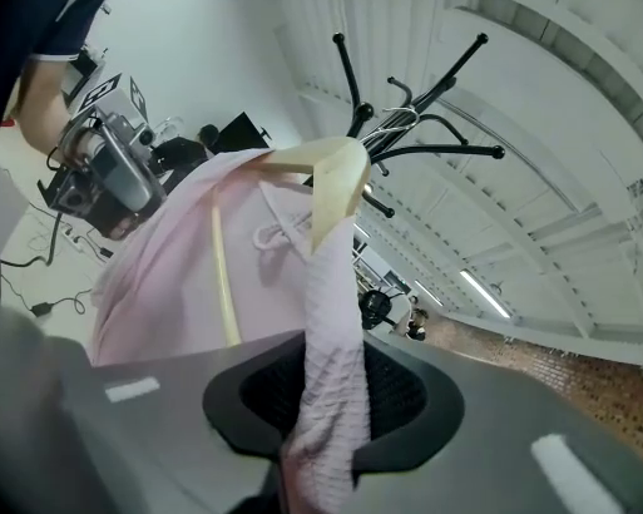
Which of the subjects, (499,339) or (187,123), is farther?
(499,339)

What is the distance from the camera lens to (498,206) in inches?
58.53

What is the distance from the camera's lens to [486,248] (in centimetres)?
219.0

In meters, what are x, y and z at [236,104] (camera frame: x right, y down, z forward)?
(-1.277, -2.133, 2.111)

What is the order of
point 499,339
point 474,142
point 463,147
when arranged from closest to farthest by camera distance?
point 463,147 → point 474,142 → point 499,339

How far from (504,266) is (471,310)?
6.314 ft

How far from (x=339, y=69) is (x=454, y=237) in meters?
3.12

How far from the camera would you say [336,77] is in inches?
73.61

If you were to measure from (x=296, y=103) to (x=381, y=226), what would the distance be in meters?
3.13

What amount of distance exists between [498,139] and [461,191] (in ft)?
2.98

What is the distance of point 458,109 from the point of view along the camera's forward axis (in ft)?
2.92

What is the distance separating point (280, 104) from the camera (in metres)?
2.53

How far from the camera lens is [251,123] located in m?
1.99

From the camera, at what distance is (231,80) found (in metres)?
1.79

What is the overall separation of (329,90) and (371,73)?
104.3 centimetres

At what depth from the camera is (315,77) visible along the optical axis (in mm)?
2160

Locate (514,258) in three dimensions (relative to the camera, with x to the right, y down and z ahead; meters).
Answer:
(2.549, 0.089, 1.792)

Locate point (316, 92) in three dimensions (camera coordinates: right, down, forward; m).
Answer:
(-0.131, -2.526, 2.301)

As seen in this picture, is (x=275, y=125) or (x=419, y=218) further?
(x=419, y=218)

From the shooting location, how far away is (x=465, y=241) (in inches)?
100.45

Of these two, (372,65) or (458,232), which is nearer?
(372,65)

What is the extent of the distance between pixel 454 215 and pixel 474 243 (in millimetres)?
603

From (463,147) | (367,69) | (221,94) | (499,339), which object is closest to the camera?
(463,147)
